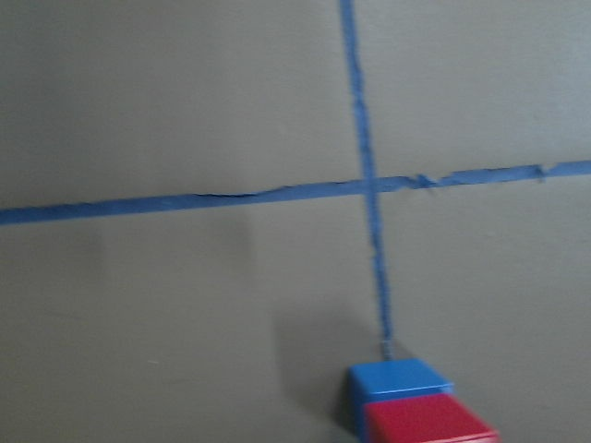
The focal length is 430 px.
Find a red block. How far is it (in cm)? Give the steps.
Position in the image: (428, 419)
Edge pixels: (367, 418), (478, 418)
Size in pixels = 478 - 367 = 111 px
Physical size ~ 5.6 cm
Depth = focal length * physical size / size in pixels = 430 * 5.6 / 111 = 21.7 cm
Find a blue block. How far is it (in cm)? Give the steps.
Position in the image: (397, 378)
Edge pixels: (353, 408), (426, 364)
Size in pixels = sqrt((426 - 353)**2 + (408 - 364)**2) = 85 px
Physical size ~ 5.4 cm
Depth = focal length * physical size / size in pixels = 430 * 5.4 / 85 = 27.3 cm
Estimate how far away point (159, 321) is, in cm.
27.7
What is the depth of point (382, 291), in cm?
29.2
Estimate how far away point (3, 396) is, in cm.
26.7
